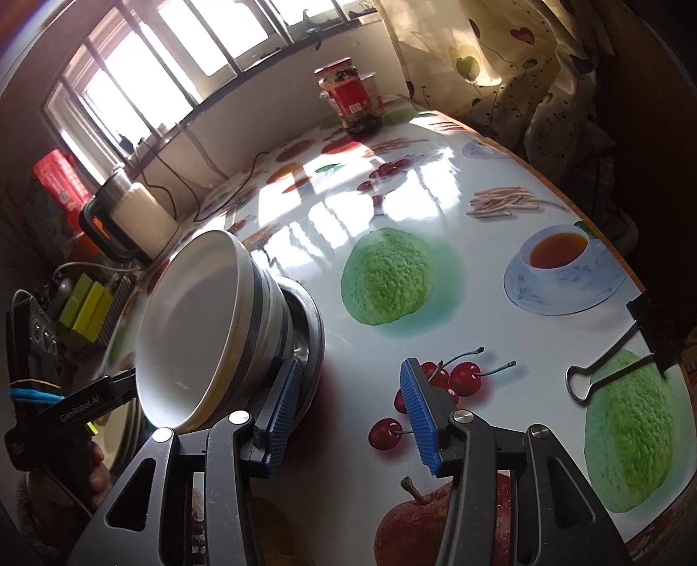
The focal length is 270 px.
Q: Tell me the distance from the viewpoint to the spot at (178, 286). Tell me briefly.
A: The spot at (178, 286) appears at a camera distance of 153 mm.
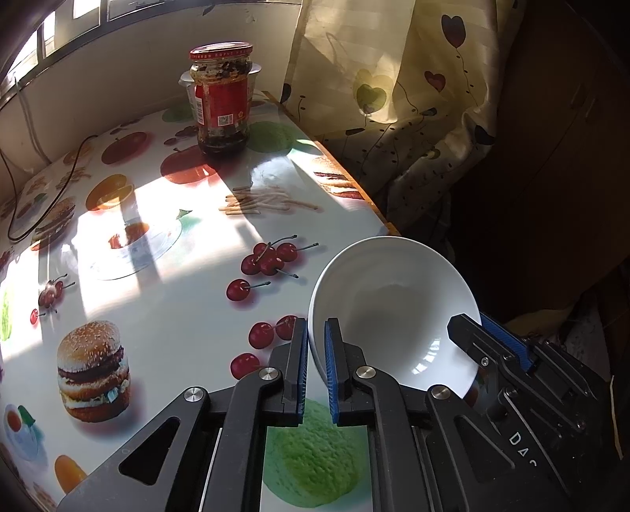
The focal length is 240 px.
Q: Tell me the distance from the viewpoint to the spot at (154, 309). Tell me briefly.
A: The spot at (154, 309) appears at a camera distance of 155 mm.
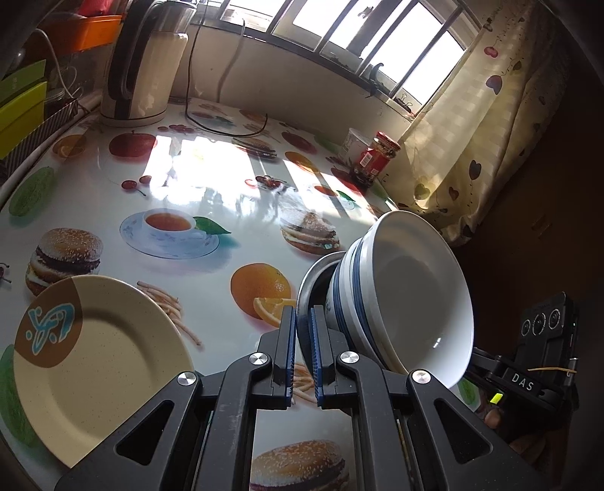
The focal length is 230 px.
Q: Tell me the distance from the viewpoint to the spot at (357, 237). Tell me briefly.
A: The spot at (357, 237) appears at a camera distance of 369 mm.
